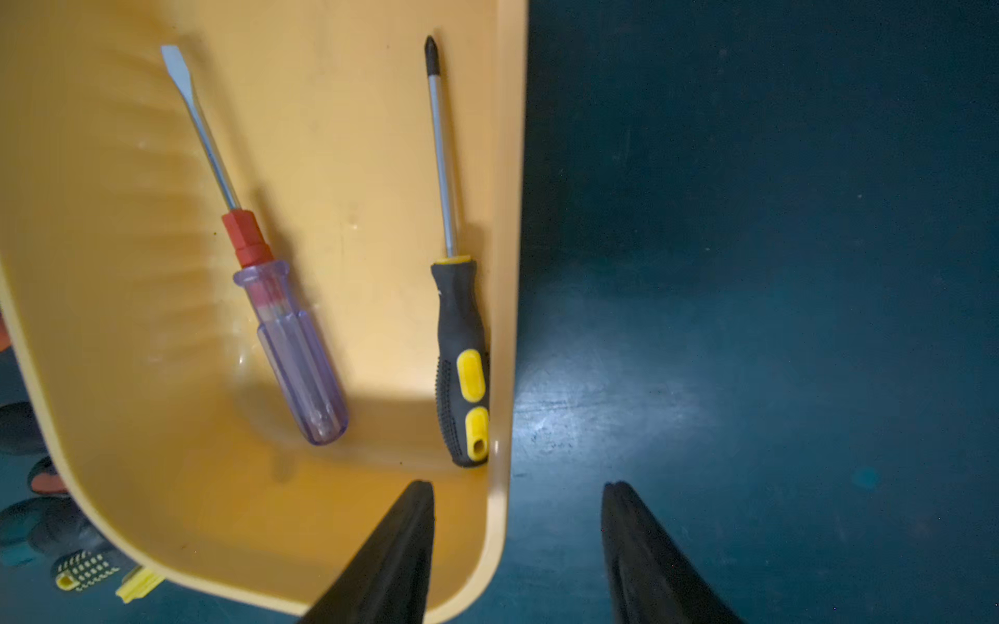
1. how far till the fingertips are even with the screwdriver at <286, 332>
71 millimeters.
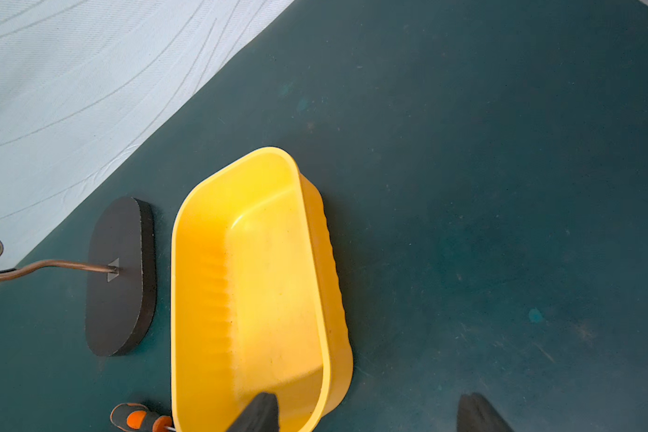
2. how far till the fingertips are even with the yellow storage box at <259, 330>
198 millimeters.
